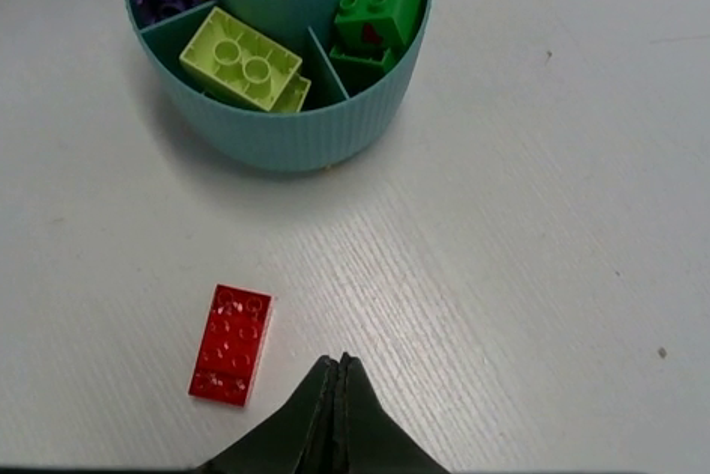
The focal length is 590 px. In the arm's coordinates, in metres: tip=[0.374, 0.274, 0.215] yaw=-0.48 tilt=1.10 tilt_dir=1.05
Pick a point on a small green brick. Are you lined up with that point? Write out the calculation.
Small green brick: at (379, 9)
Going straight down, the gripper lands at: (325, 405)
Offset right in the picture ≈ 0.019 m
Offset up in the picture ≈ 0.177 m
Picture right, in the arm's axes = (cos(yaw), sin(yaw)) = (cos(-0.48), sin(-0.48)) = (0.887, -0.462)
Picture up, in the arm's axes = (-sin(yaw), cos(yaw)) = (0.462, 0.887)
Move = offset right * picture right + offset up * picture up = 0.019 * (0.887, -0.462) + 0.177 * (0.462, 0.887) = (0.099, 0.148) m
Goal = tip + move = (0.374, 0.274) + (0.099, 0.148) = (0.473, 0.422) m
Length of the move = sqrt(0.099^2 + 0.148^2) = 0.178 m
Lined up (within 0.02 m)? 0.178 >= 0.02, so no
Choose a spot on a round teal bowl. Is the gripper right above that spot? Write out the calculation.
Round teal bowl: at (339, 122)
Going straight down, the gripper lands at: (325, 405)
Offset right in the picture ≈ 0.001 m
Offset up in the picture ≈ 0.132 m
Picture right, in the arm's axes = (cos(yaw), sin(yaw)) = (cos(-0.48), sin(-0.48)) = (0.887, -0.462)
Picture up, in the arm's axes = (-sin(yaw), cos(yaw)) = (0.462, 0.887)
Move = offset right * picture right + offset up * picture up = 0.001 * (0.887, -0.462) + 0.132 * (0.462, 0.887) = (0.062, 0.117) m
Goal = tip + move = (0.374, 0.274) + (0.062, 0.117) = (0.436, 0.391) m
Length of the move = sqrt(0.062^2 + 0.117^2) = 0.132 m
Lined up (within 0.02 m)? 0.132 >= 0.02, so no
